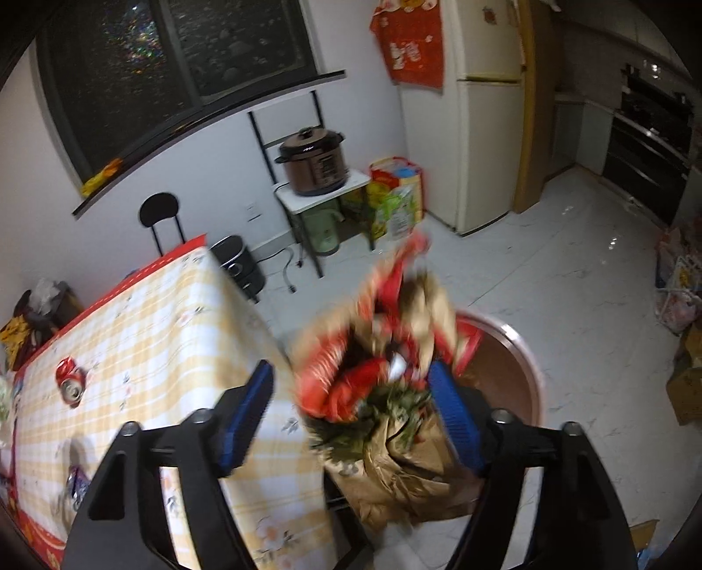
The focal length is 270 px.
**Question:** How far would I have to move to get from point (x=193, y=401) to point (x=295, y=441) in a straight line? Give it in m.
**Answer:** Approximately 0.12 m.

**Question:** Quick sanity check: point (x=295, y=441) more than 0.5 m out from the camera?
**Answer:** No.

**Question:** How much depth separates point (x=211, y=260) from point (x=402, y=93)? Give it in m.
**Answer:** Approximately 0.67 m.

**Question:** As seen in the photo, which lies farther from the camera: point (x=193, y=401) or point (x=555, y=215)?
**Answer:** Point (x=555, y=215).

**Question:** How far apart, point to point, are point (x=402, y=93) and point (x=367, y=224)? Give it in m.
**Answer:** Approximately 0.77 m.

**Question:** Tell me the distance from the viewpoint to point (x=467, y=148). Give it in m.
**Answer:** Approximately 1.01 m.

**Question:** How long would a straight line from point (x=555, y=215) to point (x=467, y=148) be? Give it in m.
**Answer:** Approximately 0.97 m.

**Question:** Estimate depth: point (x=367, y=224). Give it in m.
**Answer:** Approximately 1.39 m.

